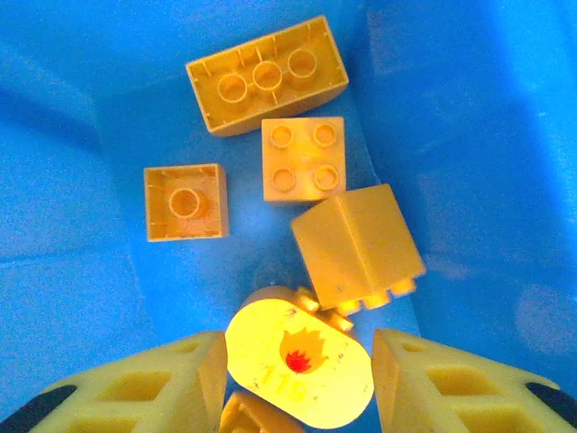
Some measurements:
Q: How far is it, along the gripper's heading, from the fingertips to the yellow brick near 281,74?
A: 3.7 inches
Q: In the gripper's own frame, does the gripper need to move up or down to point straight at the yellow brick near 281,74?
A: up
